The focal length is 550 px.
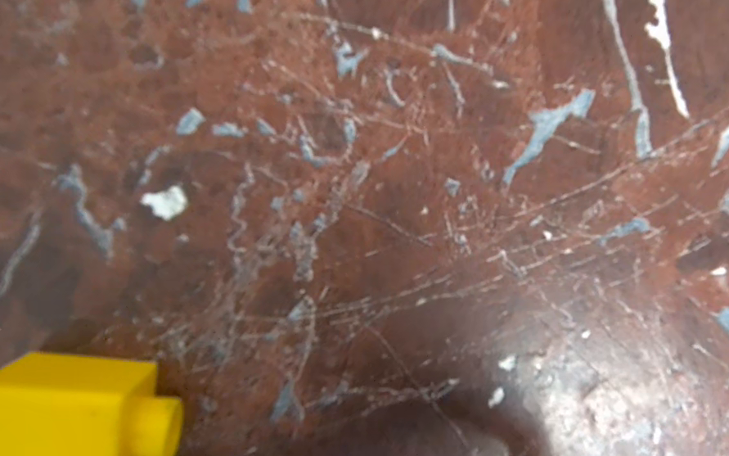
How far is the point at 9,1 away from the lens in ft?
0.303

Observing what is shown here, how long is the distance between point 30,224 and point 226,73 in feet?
0.124

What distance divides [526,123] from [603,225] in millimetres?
23

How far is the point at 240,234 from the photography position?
9.6cm

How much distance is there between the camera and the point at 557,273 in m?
0.099

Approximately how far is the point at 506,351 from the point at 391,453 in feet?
0.089

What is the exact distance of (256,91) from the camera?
0.095 m

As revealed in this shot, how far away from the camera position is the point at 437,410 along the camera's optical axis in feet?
0.329

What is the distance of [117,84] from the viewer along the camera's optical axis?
0.094 meters

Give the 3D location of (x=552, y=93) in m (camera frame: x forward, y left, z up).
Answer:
(0.096, -0.034, 0.023)

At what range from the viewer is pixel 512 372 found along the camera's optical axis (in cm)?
10.0

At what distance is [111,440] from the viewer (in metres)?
0.084

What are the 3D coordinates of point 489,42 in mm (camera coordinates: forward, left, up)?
(95, -22, 30)

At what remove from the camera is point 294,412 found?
0.326 ft

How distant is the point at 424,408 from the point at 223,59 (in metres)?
0.066

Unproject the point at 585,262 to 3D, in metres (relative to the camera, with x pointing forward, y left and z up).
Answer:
(0.099, -0.042, -0.006)

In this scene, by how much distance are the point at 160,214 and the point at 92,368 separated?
0.024 metres

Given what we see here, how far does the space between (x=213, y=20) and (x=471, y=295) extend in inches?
2.41
